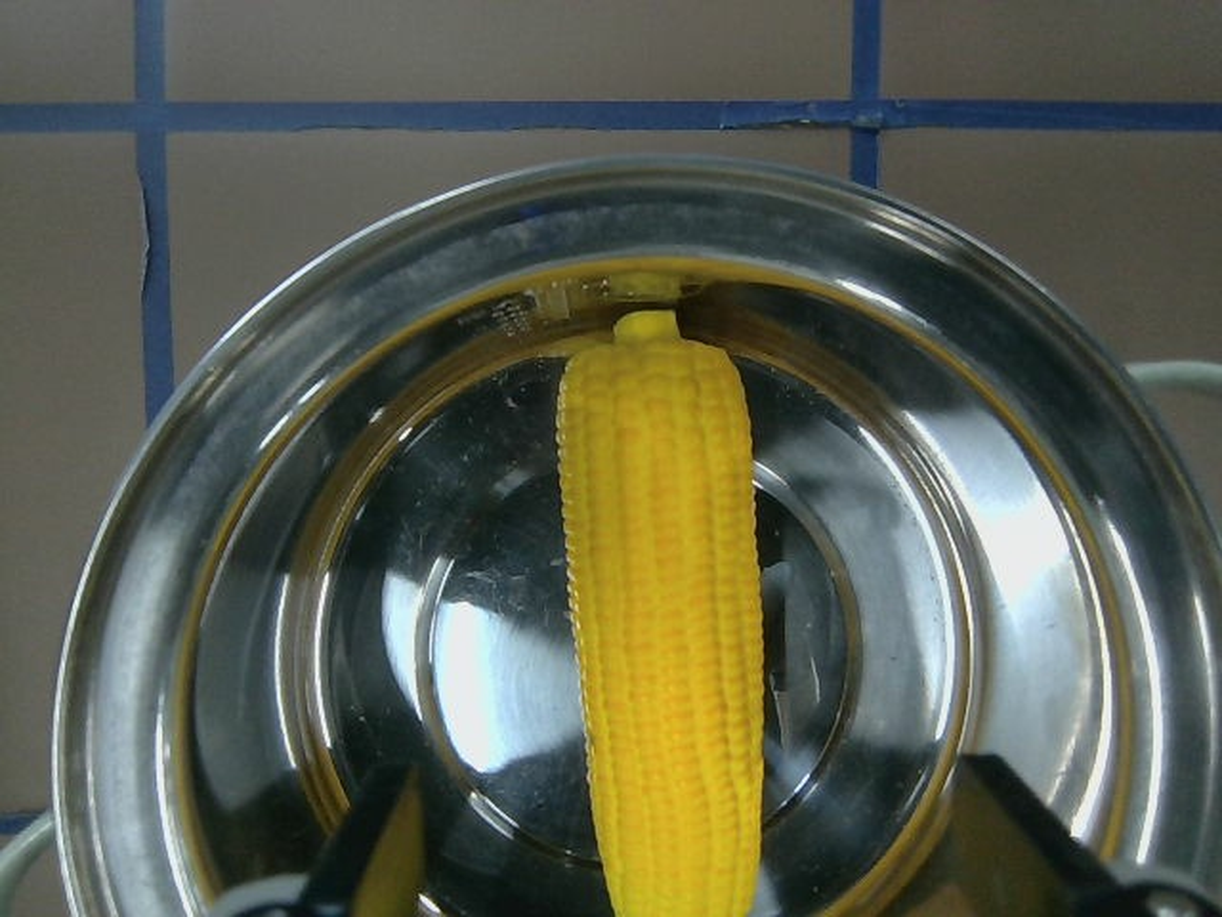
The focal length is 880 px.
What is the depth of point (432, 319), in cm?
19.1
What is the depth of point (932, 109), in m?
0.303
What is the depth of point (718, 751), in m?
0.215
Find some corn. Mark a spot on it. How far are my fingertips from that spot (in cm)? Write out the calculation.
Where the fingertips would meet: pixel (682, 784), depth ≈ 16.0 cm
Corn: pixel (652, 425), depth ≈ 20.6 cm
Ahead = object depth − fingertip depth = 20.6 − 16.0 = 4.6 cm
Right of the fingertips ≈ -0.4 cm
Down from the fingertips ≈ -6.6 cm
Distance = √(ahead² + right² + down²) = √(4.6² + (-0.4)² + (-6.6)²) = 8.1 cm
